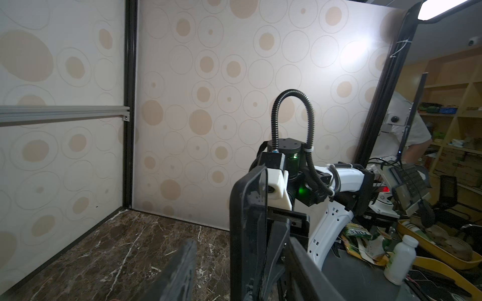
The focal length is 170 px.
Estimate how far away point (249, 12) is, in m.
0.645
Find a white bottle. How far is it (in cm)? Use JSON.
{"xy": [402, 259], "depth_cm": 63.5}
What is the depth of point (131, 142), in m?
0.781
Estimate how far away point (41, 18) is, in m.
0.423
